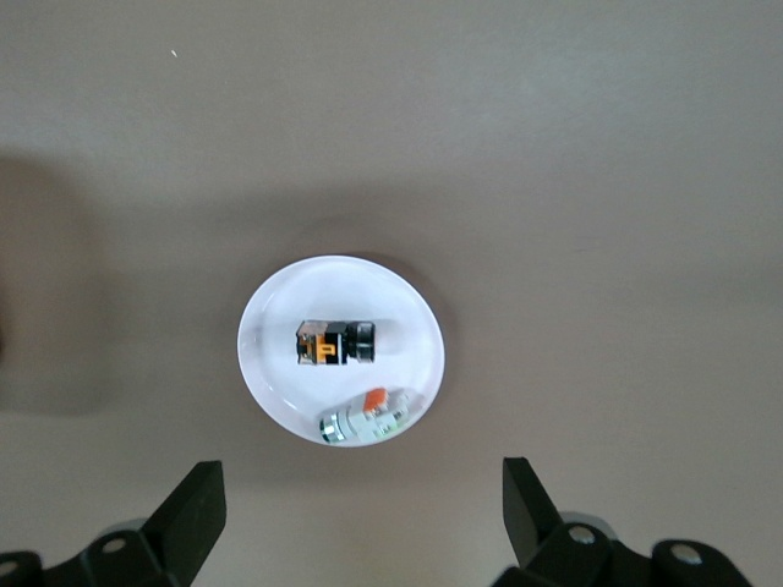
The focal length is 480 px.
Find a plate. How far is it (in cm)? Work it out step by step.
Pixel: (333, 287)
Edges: (237, 351), (443, 351)
Apparent size = 443 − 237 = 206 px
Actual size ≈ 18.5 cm
Distance from the camera = focal length × actual size ÷ apparent size = 480 × 18.5 ÷ 206 = 43.1 cm
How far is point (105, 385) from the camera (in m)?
0.469
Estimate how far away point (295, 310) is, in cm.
42.5
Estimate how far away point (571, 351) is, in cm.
42.3
